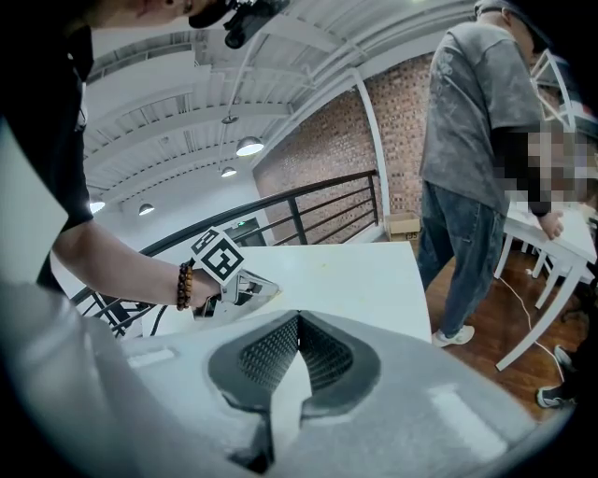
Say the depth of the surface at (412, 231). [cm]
It's about 156.2cm away.
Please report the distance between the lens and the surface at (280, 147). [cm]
Approximately 353.6cm.
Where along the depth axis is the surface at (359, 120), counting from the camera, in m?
Roughly 1.721m from the viewpoint.
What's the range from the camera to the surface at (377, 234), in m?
The camera is 2.014m from the surface at (377, 234).
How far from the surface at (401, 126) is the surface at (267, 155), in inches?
My estimate is 158.5in.
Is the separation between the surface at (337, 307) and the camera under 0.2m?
No.
